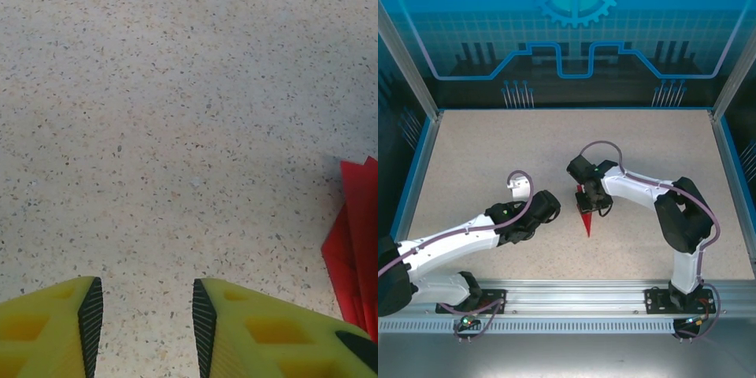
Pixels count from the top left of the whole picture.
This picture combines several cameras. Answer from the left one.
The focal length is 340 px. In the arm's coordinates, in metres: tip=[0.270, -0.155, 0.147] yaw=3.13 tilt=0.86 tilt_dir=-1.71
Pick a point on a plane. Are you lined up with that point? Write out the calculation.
Plane: pixel (371, 253)
Where the gripper would land if it went straight down: (119, 298)
Gap right in the picture: about 0.184 m
Gap up in the picture: about 0.033 m
Picture right, in the arm's axes = (cos(yaw), sin(yaw)) = (cos(3.13), sin(3.13)) = (-1.000, 0.012)
Picture up, in the arm's axes = (-sin(yaw), cos(yaw)) = (-0.012, -1.000)
Move = gap right * picture right + gap up * picture up = 0.184 * (-1.000, 0.012) + 0.033 * (-0.012, -1.000) = (-0.184, -0.031) m
Goal = tip + move = (0.270, -0.155) + (-0.184, -0.031) = (0.086, -0.186) m
Distance to move = sqrt((-0.184)^2 + (-0.031)^2) = 0.187 m
Lined up (within 0.02 m)? 0.187 >= 0.02, so no
